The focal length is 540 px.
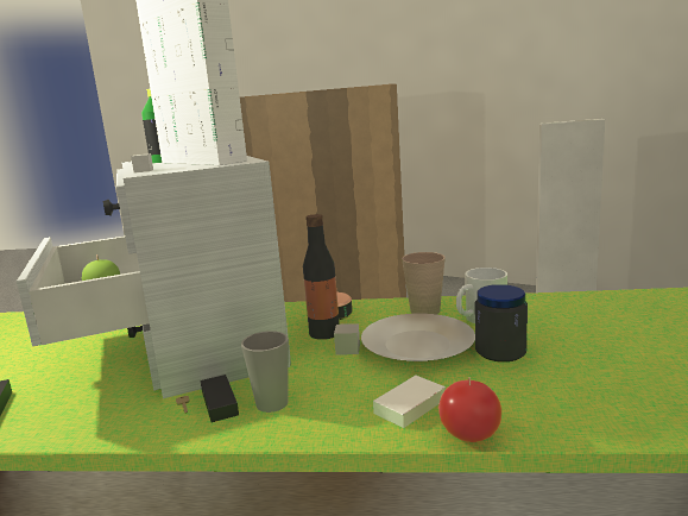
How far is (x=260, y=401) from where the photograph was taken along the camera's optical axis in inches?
30.78

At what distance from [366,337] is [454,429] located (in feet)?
1.059

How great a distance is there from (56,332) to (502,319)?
0.673 metres

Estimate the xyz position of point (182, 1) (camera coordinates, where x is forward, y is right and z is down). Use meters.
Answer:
(0.786, -0.239, -0.378)

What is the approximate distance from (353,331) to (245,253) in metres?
0.240

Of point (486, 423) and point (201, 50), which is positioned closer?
point (486, 423)

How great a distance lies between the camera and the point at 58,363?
0.996 metres

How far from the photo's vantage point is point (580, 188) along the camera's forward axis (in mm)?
2379

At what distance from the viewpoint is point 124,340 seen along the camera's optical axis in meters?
1.077

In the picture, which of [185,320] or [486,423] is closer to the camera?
[486,423]

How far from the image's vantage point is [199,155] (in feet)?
2.817

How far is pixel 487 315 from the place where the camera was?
34.10 inches

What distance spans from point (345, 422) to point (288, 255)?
2031 mm

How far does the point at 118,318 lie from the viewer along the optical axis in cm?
80.5

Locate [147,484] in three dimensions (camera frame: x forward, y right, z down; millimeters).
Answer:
(1955, -714, 824)

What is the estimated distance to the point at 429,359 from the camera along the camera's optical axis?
2.834 feet

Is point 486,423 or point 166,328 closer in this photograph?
point 486,423

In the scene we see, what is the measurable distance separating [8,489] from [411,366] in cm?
186.6

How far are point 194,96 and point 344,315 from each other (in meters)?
0.512

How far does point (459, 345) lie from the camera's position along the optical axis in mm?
927

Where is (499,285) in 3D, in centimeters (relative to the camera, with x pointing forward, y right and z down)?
(91.3, 26.1, 4.7)
